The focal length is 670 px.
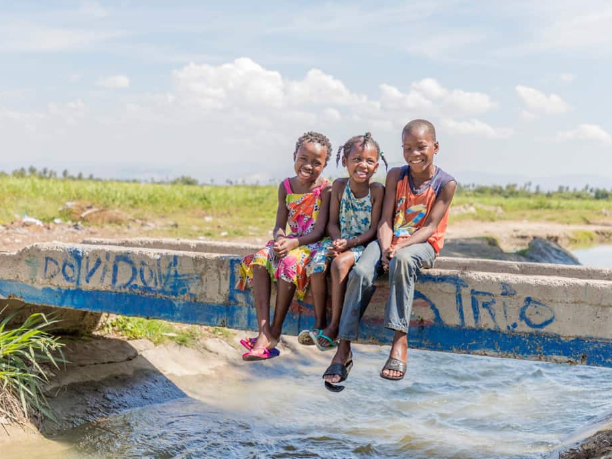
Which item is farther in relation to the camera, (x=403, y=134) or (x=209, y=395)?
(x=209, y=395)

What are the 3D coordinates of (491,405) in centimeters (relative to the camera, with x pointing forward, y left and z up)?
(642, -178, -169)

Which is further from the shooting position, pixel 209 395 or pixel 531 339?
pixel 209 395

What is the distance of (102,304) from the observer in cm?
491

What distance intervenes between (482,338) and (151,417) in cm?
283

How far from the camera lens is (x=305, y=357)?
7.42 m

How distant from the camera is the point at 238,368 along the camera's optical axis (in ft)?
22.0

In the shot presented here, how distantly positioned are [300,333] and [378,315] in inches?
19.4

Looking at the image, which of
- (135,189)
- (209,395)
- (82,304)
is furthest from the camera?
(135,189)

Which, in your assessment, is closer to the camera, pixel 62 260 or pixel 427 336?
pixel 427 336

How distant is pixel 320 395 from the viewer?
6289 mm

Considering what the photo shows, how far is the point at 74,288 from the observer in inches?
196

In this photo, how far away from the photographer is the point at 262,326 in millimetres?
4109

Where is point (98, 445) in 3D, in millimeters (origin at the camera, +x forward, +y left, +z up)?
(4718, 1481, -1538)

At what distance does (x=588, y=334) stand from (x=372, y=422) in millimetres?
2385

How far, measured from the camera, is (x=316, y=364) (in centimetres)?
730

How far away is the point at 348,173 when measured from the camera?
4217 mm

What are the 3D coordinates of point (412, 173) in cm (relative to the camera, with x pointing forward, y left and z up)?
(419, -67, 35)

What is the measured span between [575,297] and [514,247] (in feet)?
51.2

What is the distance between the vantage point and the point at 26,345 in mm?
4870

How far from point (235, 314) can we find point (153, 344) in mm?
2267

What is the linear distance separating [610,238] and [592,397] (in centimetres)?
2058

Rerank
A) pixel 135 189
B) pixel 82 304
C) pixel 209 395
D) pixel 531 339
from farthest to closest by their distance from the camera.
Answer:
pixel 135 189 → pixel 209 395 → pixel 82 304 → pixel 531 339
